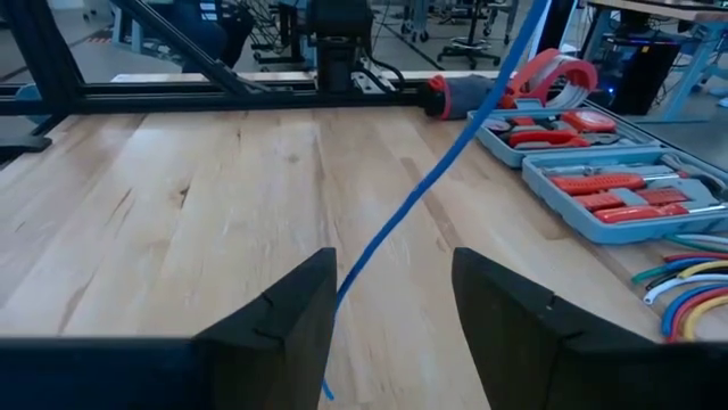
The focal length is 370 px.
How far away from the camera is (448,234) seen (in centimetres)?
31.3

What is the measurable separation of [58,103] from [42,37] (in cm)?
7.8

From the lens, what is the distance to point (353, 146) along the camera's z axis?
0.44 m

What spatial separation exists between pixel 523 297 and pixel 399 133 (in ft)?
1.38

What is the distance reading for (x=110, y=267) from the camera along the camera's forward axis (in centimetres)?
26.5

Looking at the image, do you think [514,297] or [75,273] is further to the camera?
[75,273]

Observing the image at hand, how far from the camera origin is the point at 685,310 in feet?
0.81

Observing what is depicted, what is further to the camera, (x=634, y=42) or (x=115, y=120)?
(x=634, y=42)

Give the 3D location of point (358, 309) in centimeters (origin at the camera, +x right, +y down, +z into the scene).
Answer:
(-0.2, 7.0, 24.4)

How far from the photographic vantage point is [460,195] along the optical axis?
364 millimetres

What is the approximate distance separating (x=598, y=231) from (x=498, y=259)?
87 millimetres

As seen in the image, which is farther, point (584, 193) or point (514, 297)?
point (584, 193)

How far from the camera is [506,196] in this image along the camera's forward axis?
366mm

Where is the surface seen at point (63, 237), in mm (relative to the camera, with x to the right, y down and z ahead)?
(-237, 27, 289)

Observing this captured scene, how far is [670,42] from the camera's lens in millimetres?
2602

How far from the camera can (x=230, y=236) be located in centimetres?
29.9

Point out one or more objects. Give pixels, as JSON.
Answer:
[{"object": "blue cord", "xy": [456, 148]}]
